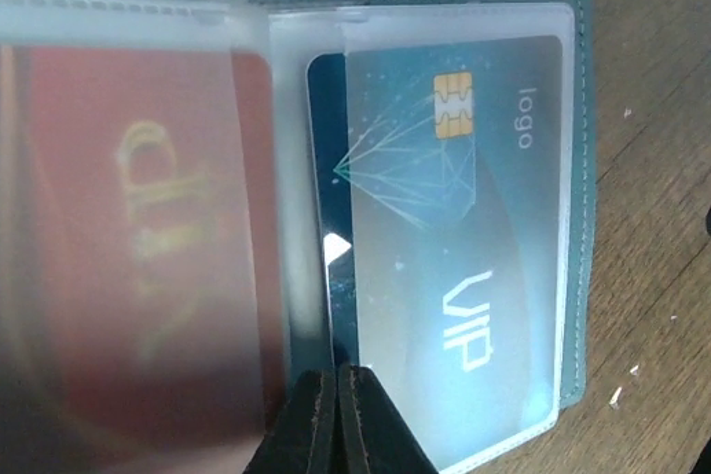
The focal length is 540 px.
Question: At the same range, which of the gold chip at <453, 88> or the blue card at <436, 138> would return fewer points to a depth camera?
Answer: The gold chip.

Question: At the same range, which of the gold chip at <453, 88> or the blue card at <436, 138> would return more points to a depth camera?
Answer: The blue card.

